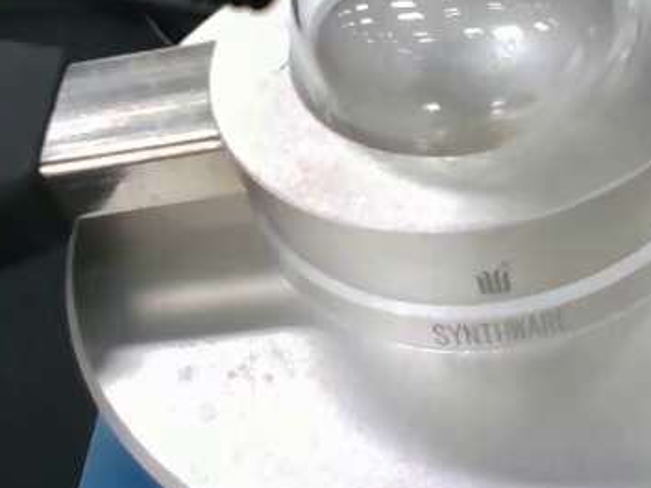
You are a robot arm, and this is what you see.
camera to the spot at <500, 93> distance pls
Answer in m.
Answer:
0.153
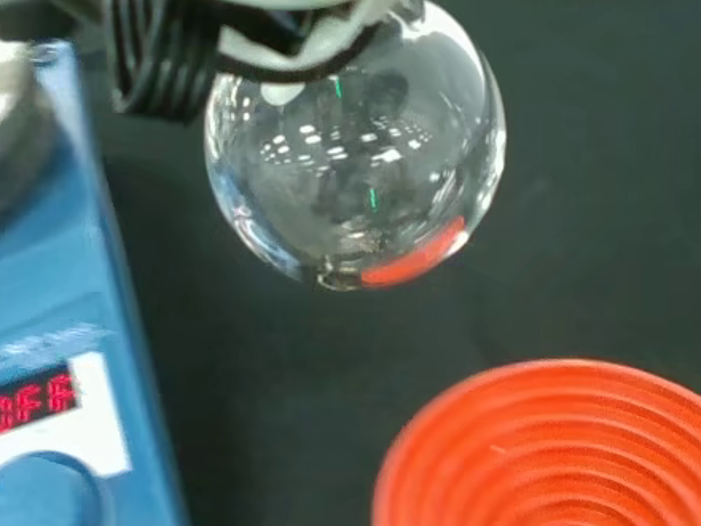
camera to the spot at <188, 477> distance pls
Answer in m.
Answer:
0.316
